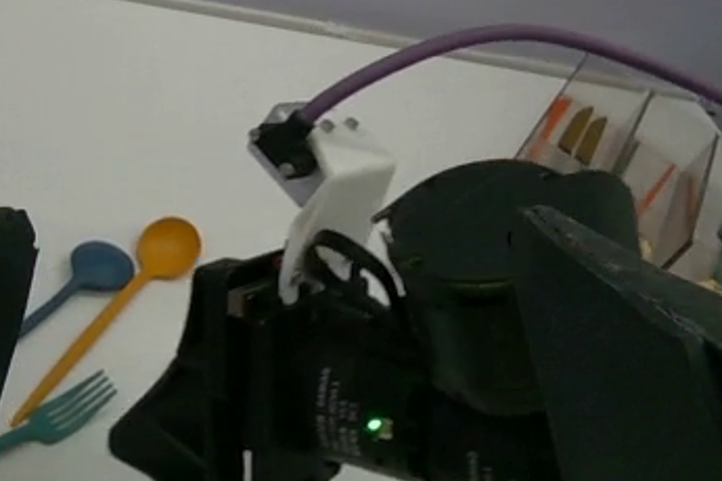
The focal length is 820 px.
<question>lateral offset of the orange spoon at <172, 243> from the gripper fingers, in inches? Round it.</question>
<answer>left by 3 inches</answer>
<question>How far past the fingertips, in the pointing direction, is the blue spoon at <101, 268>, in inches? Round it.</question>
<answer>7 inches</answer>
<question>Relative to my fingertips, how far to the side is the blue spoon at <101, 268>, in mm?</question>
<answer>left by 121 millimetres</answer>
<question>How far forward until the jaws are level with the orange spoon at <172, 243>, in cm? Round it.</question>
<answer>21 centimetres</answer>
